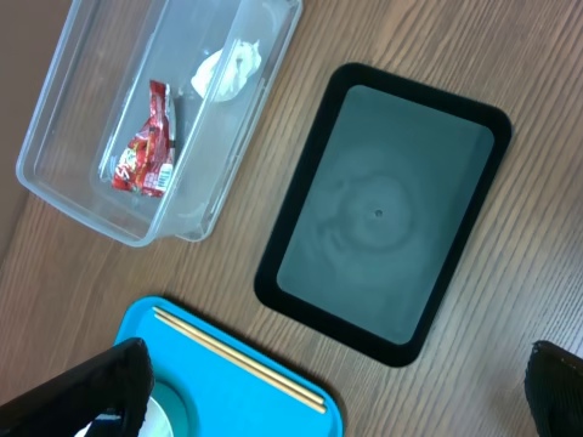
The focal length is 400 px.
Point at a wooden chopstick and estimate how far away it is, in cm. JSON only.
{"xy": [244, 362], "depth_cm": 46.2}
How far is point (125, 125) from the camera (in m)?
0.50
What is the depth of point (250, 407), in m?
0.47
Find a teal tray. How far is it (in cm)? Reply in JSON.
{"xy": [238, 407], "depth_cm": 47.0}
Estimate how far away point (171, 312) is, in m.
0.49
